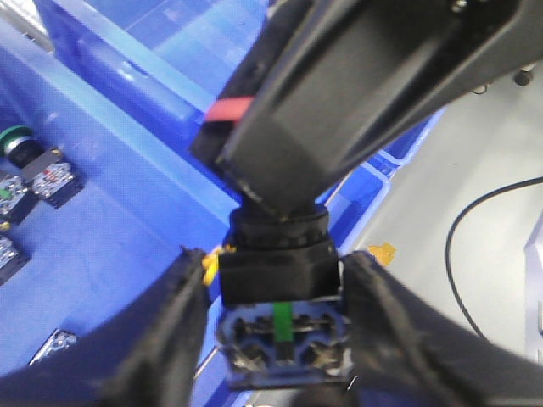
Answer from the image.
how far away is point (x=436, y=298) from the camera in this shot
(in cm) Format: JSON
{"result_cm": 120.6}

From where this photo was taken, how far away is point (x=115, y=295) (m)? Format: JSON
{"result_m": 0.370}

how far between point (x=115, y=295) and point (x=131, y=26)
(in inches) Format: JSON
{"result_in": 12.2}

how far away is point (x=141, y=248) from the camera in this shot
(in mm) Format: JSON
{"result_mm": 390}

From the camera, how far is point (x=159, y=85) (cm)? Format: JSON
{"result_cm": 29.9}

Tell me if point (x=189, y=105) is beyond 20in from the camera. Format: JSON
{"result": false}

